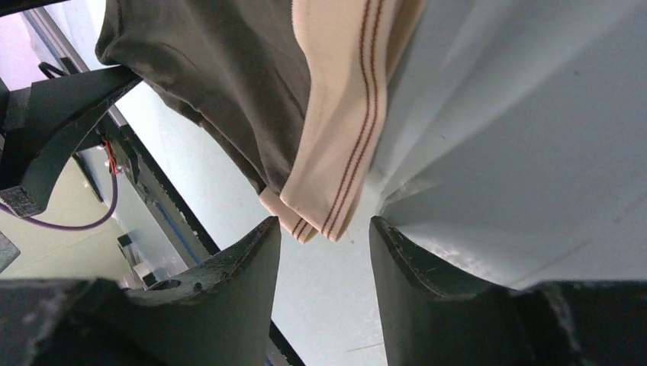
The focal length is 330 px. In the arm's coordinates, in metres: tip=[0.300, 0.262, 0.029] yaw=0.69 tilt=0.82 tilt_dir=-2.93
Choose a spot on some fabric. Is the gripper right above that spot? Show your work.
Fabric: pixel (270, 69)
Spot straight below the gripper: (325, 222)
Gap right in the image ~ -0.041 m
Gap up in the image ~ 0.061 m
Image right, in the arm's axes = (cos(yaw), sin(yaw)) = (cos(0.69), sin(0.69)) = (0.771, 0.637)
Image up, in the arm's axes = (-sin(yaw), cos(yaw)) = (-0.637, 0.771)
Move = gap right * image right + gap up * image up = -0.041 * (0.771, 0.637) + 0.061 * (-0.637, 0.771) = (-0.070, 0.021) m
Goal = tip + move = (0.300, 0.262) + (-0.070, 0.021) = (0.230, 0.283) m
Length of the move = sqrt((-0.070)**2 + 0.021**2) = 0.073 m
Lined up (within 0.02 m)? 0.073 >= 0.02, so no
